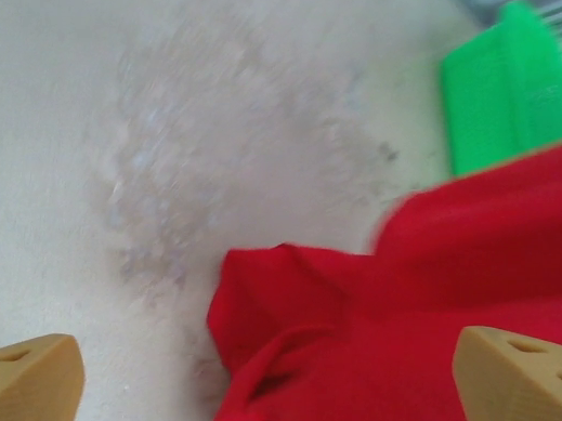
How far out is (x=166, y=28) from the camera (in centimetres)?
27.5

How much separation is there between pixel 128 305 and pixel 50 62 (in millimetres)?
144

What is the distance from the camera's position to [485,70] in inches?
19.87

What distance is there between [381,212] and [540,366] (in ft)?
1.217

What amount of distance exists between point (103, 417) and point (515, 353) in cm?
22.4

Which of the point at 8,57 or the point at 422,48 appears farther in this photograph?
the point at 422,48

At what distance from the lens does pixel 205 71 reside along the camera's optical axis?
0.295 metres

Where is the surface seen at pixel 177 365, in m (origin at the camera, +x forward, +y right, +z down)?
(0.264, -0.065, 0.097)

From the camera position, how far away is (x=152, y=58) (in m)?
0.266

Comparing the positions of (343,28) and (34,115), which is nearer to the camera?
(34,115)

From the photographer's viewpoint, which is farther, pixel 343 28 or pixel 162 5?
pixel 343 28

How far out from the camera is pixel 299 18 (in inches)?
14.67

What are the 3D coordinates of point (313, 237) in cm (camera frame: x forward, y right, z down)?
(36.3, 2.7, 2.3)

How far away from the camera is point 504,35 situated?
1.580 feet

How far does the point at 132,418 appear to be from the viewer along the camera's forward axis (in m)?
0.241

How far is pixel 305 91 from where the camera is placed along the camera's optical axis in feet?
1.217

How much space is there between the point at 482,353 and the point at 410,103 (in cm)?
45.8
